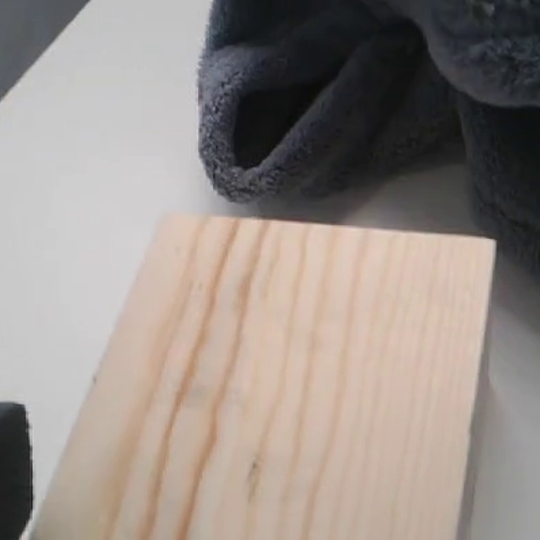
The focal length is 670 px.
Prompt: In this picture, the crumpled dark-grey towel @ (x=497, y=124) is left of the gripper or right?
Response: right

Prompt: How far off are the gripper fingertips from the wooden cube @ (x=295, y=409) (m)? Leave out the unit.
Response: 0.013

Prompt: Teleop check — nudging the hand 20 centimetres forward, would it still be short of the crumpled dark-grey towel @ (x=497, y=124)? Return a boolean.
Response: False

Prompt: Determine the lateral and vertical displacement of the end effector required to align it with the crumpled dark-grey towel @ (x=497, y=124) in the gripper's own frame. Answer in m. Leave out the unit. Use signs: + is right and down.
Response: [0.059, -0.050]

